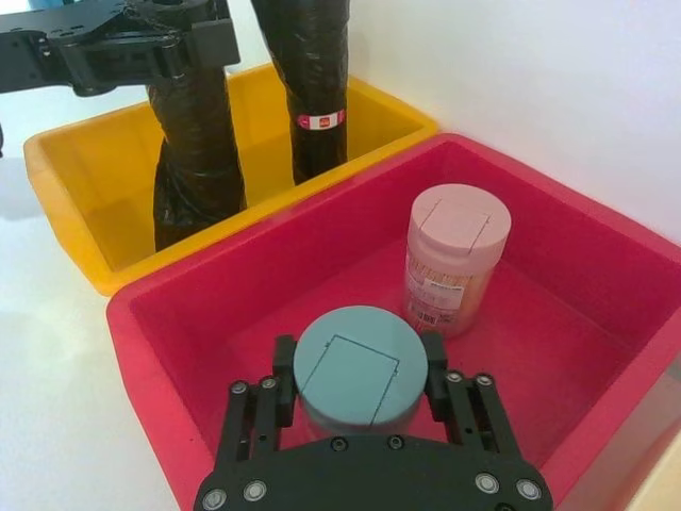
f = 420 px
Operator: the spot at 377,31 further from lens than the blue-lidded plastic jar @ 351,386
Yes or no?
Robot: Yes.
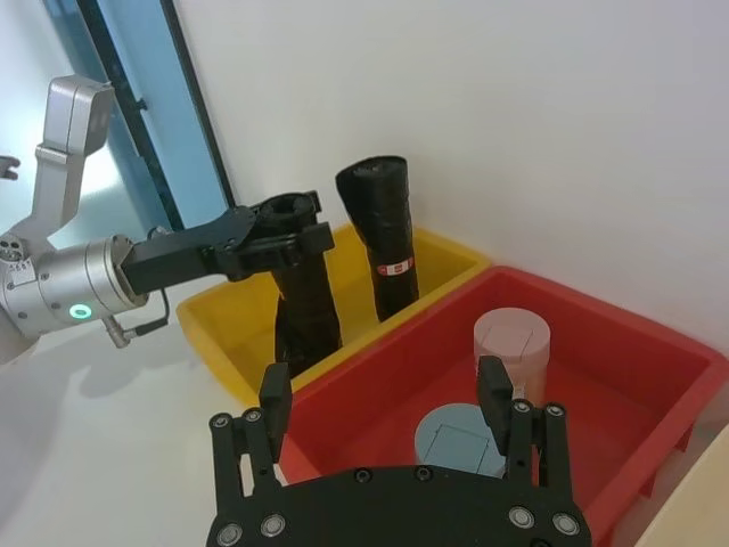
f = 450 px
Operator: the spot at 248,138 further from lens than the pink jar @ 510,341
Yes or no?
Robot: Yes.
